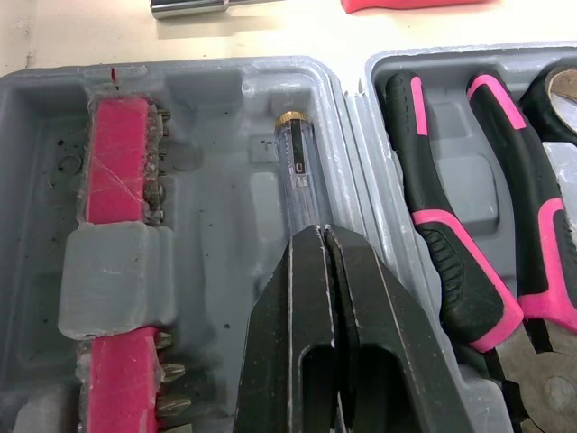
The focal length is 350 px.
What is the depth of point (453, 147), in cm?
12.8
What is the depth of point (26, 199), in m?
0.11
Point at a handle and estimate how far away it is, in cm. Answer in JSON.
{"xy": [481, 313], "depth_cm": 9.7}
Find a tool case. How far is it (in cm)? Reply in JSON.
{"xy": [223, 207], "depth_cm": 11.4}
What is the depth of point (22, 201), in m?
0.11
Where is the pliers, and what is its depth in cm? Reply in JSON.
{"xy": [529, 354], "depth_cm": 9.5}
